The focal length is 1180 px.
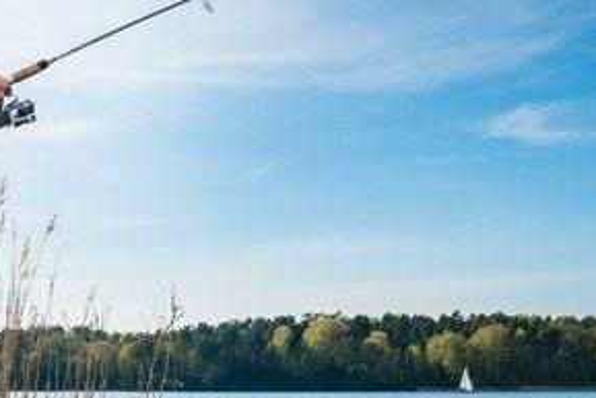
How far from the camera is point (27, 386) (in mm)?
6439

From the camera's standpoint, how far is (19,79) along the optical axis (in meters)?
3.93

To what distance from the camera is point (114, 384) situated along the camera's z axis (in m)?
10.1

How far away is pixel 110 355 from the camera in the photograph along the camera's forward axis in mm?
6962

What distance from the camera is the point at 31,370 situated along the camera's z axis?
6.51 metres

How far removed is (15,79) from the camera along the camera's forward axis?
12.9ft

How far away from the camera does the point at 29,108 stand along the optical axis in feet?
11.8

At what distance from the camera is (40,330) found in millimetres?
7028
